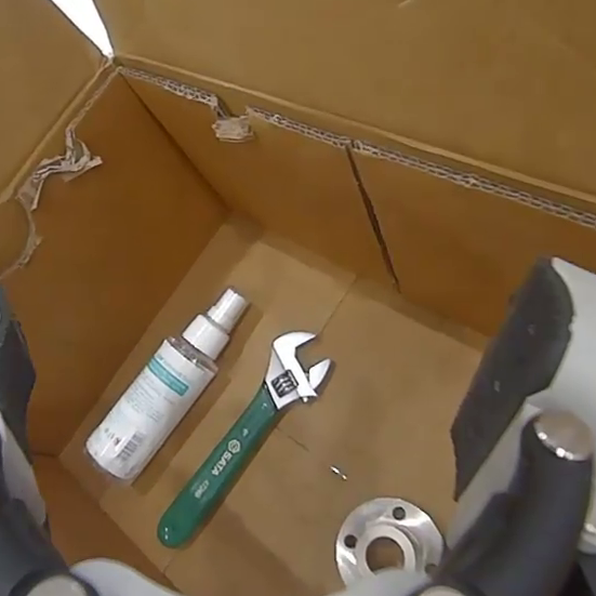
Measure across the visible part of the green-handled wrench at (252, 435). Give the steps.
Real size ≈ 15.2 cm
Edges: (181, 548), (316, 335)
Size in the image = sqrt((316 - 181)^2 + (548 - 335)^2) = 252 px
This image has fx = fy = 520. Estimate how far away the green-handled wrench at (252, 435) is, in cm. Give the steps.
Distance = focal length * real size / size in the image = 520 * 15.2 / 252 = 31.4 cm
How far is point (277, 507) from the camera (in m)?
0.304
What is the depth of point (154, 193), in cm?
33.3
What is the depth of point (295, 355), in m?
0.330
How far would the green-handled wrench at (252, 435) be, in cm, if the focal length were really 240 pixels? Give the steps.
Distance = focal length * real size / size in the image = 240 * 15.2 / 252 = 14.5 cm
